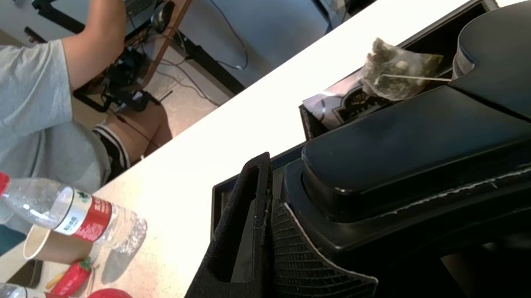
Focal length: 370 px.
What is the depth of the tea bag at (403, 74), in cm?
26.5
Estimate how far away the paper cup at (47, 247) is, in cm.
58.4
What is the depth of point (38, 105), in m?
0.817
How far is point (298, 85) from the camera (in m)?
0.503
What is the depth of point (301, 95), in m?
0.491
